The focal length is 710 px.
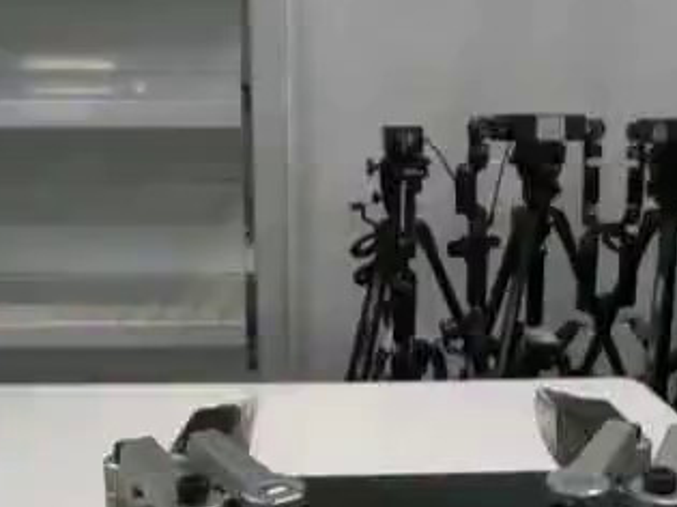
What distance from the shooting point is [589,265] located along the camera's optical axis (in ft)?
4.604

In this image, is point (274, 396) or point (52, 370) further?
point (52, 370)

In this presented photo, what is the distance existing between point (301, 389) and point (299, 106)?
109.6 cm

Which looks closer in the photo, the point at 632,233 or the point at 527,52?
the point at 632,233

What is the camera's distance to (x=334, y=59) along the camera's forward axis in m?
1.710

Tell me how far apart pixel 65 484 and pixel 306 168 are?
1242 millimetres

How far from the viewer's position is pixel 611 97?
173.2 cm

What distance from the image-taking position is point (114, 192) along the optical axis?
1.573 m

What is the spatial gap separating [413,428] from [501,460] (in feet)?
0.312

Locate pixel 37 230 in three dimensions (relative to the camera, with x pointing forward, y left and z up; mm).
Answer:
(1589, 649, 48)

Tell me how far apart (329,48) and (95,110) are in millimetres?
696

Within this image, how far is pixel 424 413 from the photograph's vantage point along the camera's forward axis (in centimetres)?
67.6

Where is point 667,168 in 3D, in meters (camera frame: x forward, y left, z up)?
(1.323, -0.632, 0.163)

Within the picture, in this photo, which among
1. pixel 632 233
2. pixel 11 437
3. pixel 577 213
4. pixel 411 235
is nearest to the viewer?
pixel 11 437

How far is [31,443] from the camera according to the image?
0.628 meters

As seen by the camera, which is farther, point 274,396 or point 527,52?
point 527,52

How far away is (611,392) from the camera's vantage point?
2.355 feet

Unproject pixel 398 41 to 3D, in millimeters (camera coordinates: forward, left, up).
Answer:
(1709, -148, 507)

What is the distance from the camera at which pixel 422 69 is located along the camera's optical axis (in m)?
1.720

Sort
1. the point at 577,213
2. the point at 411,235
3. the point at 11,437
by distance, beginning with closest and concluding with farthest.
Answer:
the point at 11,437 → the point at 411,235 → the point at 577,213

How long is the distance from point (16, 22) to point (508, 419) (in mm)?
1403

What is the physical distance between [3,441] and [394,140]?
785 millimetres

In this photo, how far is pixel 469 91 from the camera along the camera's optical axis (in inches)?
68.06
